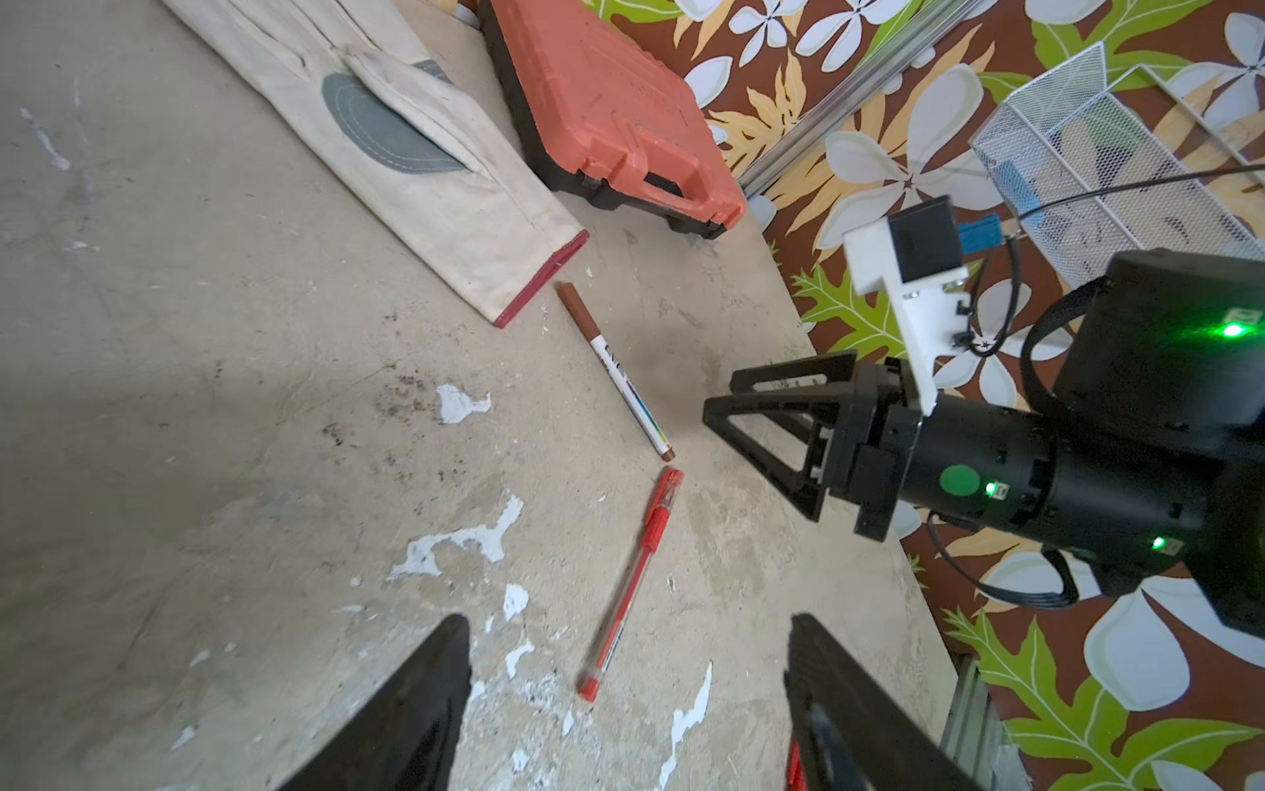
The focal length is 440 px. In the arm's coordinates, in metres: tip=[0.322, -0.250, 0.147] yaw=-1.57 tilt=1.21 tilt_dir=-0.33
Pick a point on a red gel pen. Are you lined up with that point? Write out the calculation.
Red gel pen: pixel (630, 582)
Spot straight below the gripper: (417, 682)
Gap right in the picture ≈ 0.108 m
Gap up in the picture ≈ 0.051 m
Picture right, in the arm's axes = (cos(yaw), sin(yaw)) = (cos(-1.57), sin(-1.57)) = (0.001, -1.000)
Picture up, in the arm's axes = (-sin(yaw), cos(yaw)) = (1.000, 0.001)
Move = gap right × picture right + gap up × picture up = 0.108 × (0.001, -1.000) + 0.051 × (1.000, 0.001) = (0.051, -0.108) m
Goal = tip + move = (0.322, -0.250) + (0.051, -0.108) = (0.373, -0.358) m
Distance to move = √(0.051² + (-0.108)²) = 0.119 m
Lined up (within 0.02 m)? 0.119 ≥ 0.02, so no
